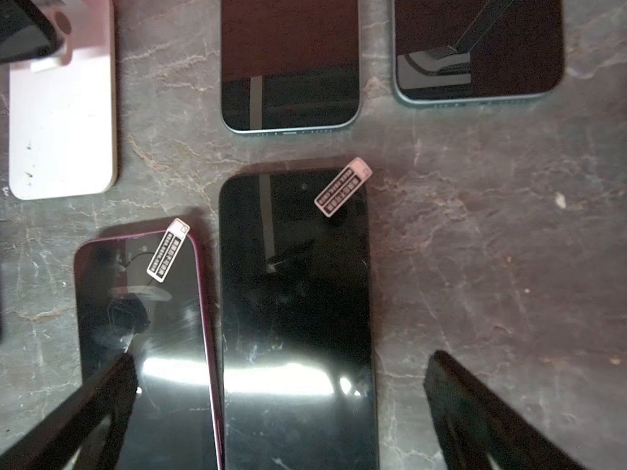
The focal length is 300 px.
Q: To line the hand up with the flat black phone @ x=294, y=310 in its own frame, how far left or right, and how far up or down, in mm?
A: right: 10 millimetres / down: 20 millimetres
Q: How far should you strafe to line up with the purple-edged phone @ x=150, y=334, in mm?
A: left: 62 millimetres
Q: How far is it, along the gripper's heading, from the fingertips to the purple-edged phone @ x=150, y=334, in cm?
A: about 4.7 centimetres
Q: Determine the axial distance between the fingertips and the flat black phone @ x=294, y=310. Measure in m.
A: about 0.043 metres
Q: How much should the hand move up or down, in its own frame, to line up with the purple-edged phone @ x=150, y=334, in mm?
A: down: 38 millimetres
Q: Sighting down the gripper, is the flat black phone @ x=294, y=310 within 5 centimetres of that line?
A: yes
